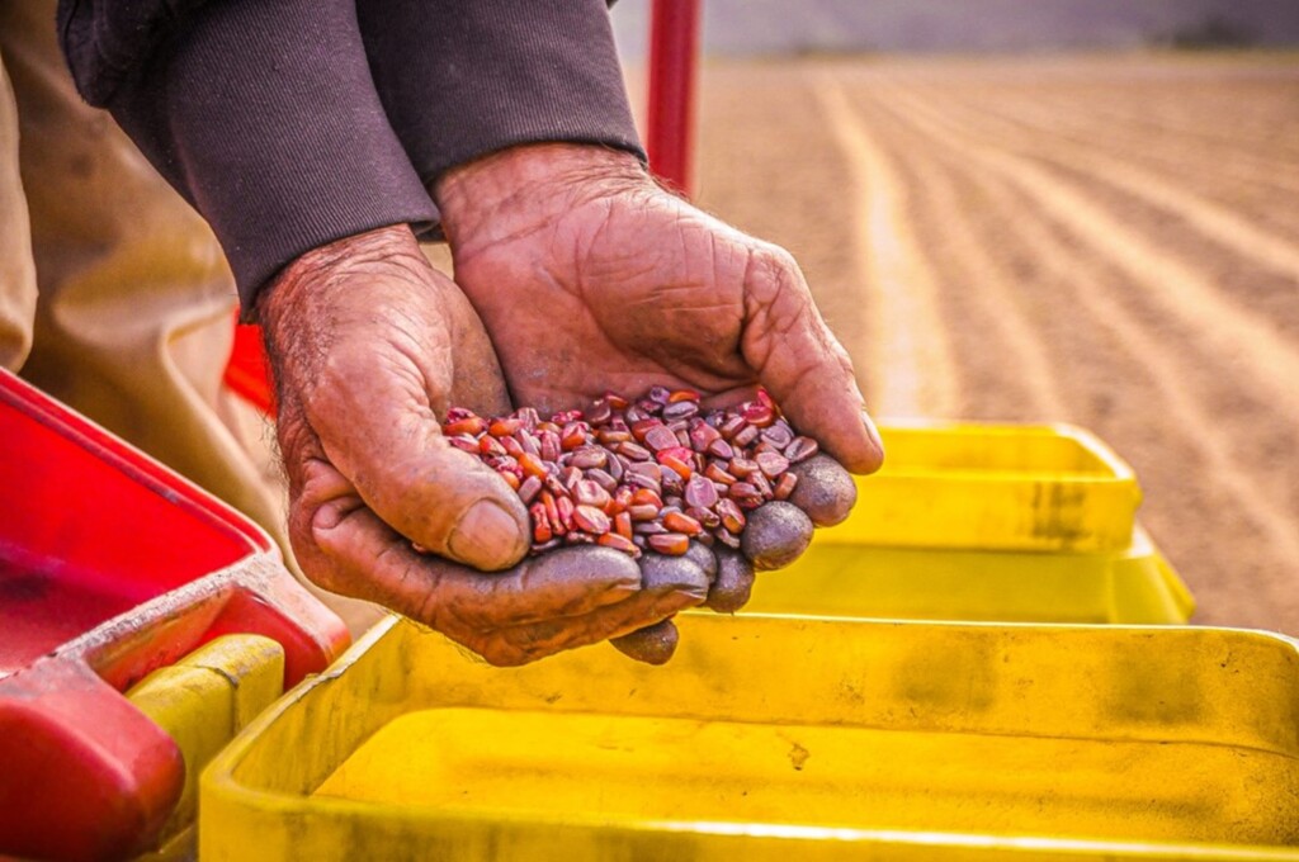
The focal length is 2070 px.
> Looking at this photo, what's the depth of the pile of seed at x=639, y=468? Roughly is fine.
Approximately 70 cm.
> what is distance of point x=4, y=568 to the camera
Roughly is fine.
Approximately 76 cm.
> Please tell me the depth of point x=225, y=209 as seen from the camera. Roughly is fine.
Approximately 74 cm.
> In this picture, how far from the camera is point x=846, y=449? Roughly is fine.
Approximately 70 cm.
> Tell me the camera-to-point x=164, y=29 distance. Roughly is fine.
Approximately 74 cm.
